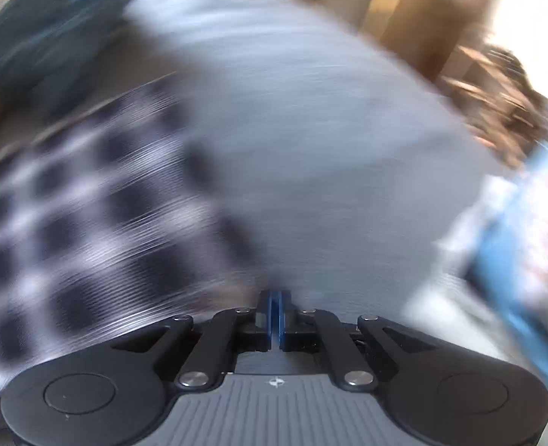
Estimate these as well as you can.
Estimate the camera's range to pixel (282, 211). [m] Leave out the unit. 0.175
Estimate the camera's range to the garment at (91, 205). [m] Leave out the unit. 0.154
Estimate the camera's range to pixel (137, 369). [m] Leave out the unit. 0.053
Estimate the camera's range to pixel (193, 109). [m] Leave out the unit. 0.208
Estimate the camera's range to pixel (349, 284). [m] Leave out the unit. 0.159
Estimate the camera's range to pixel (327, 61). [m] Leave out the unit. 0.288
